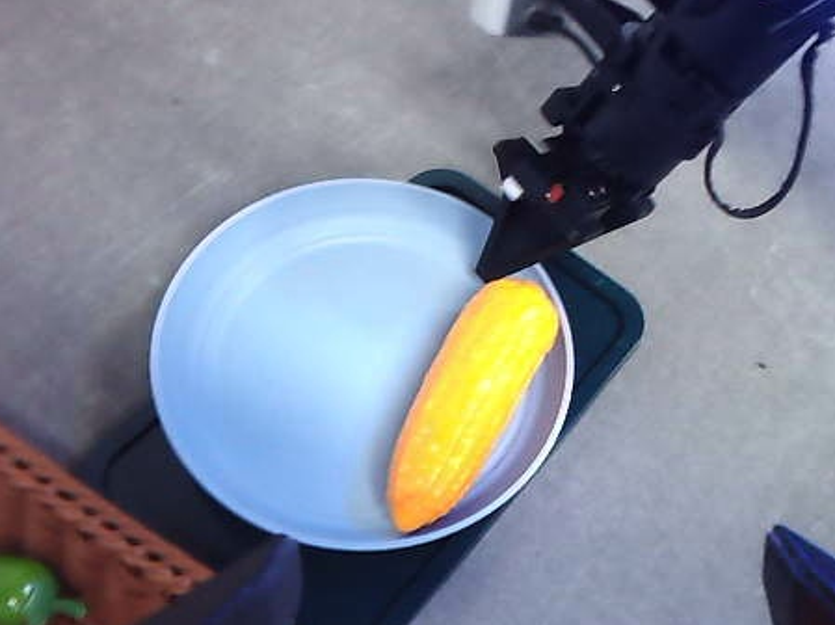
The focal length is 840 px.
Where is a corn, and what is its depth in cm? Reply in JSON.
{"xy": [503, 335], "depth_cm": 42.0}
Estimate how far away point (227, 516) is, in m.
0.397
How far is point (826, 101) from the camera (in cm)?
59.2
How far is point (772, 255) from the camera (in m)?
0.521
